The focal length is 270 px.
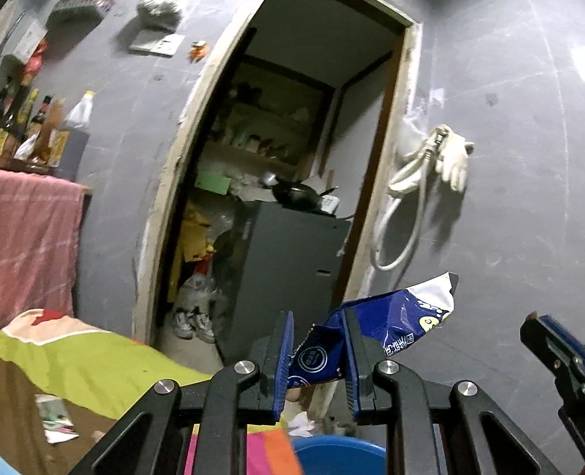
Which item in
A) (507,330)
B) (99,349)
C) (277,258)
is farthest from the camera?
(277,258)

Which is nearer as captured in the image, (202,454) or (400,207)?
(202,454)

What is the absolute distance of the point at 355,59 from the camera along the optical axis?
5.197 ft

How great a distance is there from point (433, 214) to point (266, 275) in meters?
0.74

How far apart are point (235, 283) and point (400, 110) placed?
105.8 centimetres

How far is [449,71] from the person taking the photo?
31.76 inches

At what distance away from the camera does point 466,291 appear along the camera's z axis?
61.0 centimetres

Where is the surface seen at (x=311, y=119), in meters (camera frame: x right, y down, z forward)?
(0.145, -1.012, 2.093)

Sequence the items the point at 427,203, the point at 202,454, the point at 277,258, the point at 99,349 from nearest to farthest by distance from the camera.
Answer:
the point at 202,454 → the point at 99,349 → the point at 427,203 → the point at 277,258

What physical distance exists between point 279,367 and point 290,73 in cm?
238.2

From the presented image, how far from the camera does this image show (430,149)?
2.449 feet

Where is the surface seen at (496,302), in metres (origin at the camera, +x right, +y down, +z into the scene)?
(0.515, 0.161, 0.509)

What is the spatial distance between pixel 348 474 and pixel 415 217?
2.635ft

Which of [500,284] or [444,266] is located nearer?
[500,284]

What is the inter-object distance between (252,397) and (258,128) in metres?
2.16

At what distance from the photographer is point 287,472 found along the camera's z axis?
19.4 centimetres

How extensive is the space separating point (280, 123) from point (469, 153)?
164.5 centimetres

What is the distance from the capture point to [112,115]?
592 millimetres

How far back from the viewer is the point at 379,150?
0.97 meters

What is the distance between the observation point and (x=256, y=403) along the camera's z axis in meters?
0.06

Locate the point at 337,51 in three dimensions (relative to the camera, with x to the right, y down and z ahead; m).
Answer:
(0.288, -1.350, 1.538)

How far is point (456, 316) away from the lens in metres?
0.62

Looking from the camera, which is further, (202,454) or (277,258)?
(277,258)
